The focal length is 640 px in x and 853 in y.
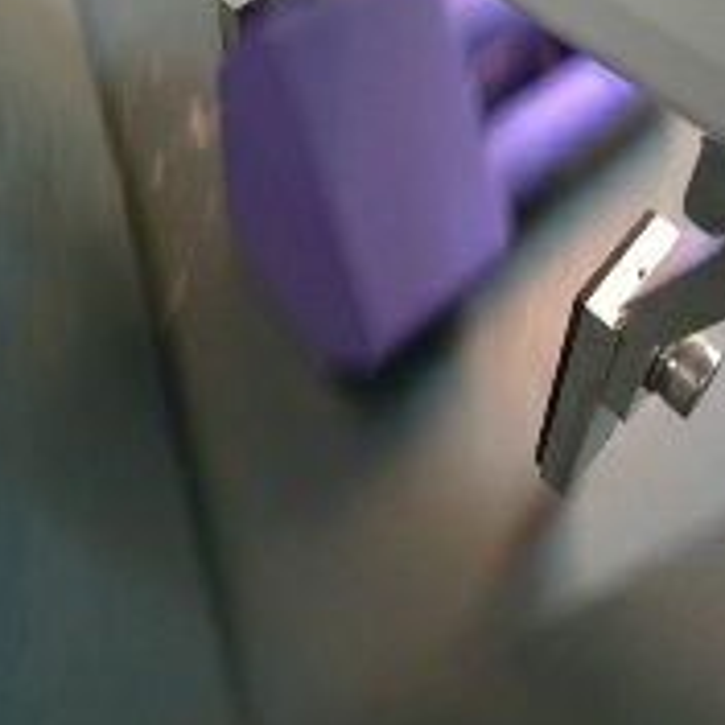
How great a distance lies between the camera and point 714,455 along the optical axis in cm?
14.4

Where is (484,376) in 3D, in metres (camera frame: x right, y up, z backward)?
(0.029, -0.003, -0.151)

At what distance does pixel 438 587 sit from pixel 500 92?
106mm

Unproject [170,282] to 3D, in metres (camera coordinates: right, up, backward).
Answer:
(-0.046, 0.014, -0.159)

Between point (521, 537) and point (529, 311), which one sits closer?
point (521, 537)

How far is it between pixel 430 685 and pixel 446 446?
4.0 cm

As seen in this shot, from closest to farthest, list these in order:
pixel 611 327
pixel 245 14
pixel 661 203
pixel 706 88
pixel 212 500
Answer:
pixel 706 88, pixel 611 327, pixel 212 500, pixel 245 14, pixel 661 203

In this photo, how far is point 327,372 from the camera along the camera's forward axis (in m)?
0.149

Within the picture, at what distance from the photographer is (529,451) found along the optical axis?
0.466 ft

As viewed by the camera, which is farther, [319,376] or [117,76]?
[117,76]

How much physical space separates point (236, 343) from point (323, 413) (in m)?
0.025

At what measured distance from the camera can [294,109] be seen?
0.387 feet

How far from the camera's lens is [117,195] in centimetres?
15.5

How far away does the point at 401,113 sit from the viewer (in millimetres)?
127

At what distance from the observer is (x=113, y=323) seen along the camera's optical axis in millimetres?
131

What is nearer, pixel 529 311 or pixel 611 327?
pixel 611 327

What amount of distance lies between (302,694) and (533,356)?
81mm

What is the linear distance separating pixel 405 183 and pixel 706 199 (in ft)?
0.176

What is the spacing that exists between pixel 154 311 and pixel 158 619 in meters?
0.068

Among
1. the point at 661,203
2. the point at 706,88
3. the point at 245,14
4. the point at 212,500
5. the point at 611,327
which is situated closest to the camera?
the point at 706,88

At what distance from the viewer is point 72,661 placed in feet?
0.287

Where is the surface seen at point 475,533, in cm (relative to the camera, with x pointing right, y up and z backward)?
(2.4, -2.7, -13.2)

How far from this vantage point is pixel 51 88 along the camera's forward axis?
0.158 meters
